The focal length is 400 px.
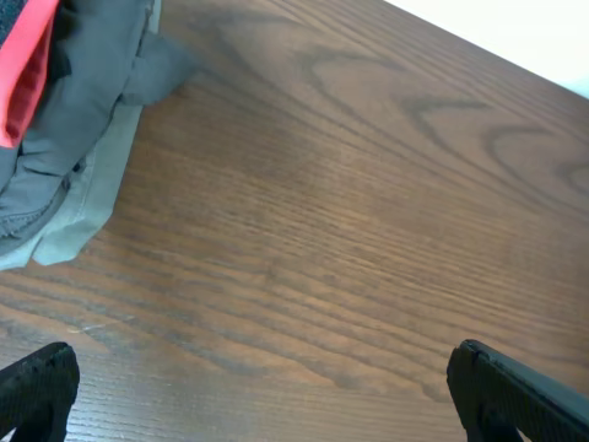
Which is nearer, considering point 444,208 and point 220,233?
point 220,233

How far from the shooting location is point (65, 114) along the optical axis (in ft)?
0.723

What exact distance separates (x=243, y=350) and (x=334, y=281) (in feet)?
0.288

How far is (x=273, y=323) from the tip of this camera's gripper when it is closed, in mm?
198

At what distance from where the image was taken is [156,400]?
9.79 inches

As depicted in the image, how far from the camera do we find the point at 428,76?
1.293 feet

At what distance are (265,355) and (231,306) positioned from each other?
0.141 ft

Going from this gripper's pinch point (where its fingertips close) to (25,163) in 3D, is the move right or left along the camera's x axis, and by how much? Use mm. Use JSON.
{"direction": "left", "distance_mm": 135}

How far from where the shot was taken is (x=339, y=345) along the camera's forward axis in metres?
0.306

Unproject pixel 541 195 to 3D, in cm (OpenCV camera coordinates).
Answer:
(25.3, -2.6, 42.6)

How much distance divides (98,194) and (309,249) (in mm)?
156

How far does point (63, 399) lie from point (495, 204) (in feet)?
1.316

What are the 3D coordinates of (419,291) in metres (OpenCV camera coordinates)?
(0.104, 0.060, 0.344)

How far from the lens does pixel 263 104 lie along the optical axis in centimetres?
31.7

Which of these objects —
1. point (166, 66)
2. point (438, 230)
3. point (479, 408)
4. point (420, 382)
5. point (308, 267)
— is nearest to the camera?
point (479, 408)

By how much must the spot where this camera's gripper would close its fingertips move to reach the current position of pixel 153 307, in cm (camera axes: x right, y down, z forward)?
(-8.5, 2.4, 16.3)

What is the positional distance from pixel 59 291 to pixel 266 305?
0.137 m

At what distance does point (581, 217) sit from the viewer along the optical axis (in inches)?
17.50

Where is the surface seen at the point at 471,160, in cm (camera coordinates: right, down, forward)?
(17.0, -5.9, 39.6)

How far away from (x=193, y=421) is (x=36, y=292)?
0.423 feet

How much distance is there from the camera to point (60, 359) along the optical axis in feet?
0.277

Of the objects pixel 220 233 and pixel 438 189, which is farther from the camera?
pixel 438 189

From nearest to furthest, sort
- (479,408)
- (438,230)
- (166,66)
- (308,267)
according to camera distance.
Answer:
(479,408) < (166,66) < (308,267) < (438,230)

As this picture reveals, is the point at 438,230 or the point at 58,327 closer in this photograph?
the point at 58,327

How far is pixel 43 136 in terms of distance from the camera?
0.686ft

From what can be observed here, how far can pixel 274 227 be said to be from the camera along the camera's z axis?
30.2cm

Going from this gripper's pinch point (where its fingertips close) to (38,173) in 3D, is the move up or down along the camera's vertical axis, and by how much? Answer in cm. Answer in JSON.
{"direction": "up", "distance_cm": 6.0}
